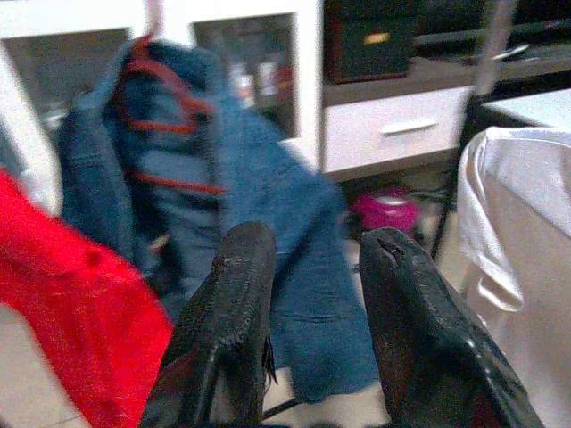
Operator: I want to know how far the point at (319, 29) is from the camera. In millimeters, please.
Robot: 870
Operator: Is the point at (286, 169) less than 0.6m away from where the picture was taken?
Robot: Yes.
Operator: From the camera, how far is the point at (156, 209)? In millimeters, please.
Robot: 386
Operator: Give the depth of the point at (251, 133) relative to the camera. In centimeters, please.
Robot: 27.2
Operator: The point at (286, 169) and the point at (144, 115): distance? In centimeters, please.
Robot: 14.6
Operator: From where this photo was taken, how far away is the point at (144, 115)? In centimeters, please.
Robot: 32.3
